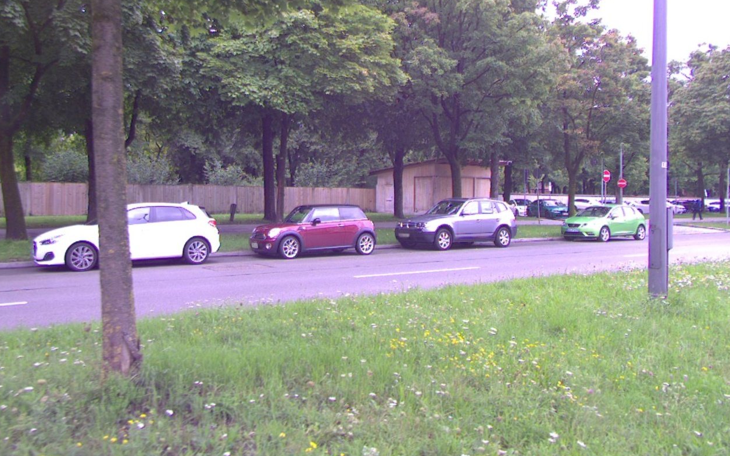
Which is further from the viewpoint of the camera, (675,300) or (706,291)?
(706,291)

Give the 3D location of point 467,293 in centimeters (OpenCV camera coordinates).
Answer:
(124, 76, 731)

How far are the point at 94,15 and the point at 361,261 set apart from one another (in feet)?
34.8

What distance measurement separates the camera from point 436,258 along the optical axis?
14141 mm

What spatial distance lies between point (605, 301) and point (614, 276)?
1.95 meters

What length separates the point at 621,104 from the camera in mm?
26280

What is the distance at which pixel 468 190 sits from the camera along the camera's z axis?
1646 inches

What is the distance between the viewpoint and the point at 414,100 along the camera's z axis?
78.7 ft

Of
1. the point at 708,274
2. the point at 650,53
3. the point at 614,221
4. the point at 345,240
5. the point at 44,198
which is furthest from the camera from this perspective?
the point at 44,198

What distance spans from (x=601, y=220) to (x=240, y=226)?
14.3 meters

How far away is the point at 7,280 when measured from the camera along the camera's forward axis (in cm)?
997

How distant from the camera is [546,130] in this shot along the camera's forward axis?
30293 mm

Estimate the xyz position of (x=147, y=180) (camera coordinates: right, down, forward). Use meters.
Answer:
(-13.19, -2.74, 33.46)

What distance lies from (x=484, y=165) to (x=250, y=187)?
17.1 m

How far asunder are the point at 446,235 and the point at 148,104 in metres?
13.0

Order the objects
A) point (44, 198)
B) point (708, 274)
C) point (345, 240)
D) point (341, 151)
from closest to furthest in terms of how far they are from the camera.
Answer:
1. point (708, 274)
2. point (345, 240)
3. point (44, 198)
4. point (341, 151)

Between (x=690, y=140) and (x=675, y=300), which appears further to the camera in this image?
(x=690, y=140)

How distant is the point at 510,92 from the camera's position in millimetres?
21046

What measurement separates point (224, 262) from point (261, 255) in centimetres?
211

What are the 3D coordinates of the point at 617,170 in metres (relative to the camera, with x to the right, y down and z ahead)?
(18.72, -4.21, 44.98)

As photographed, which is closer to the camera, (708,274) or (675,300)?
(675,300)

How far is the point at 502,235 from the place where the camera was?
20.2m

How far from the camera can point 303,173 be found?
134ft
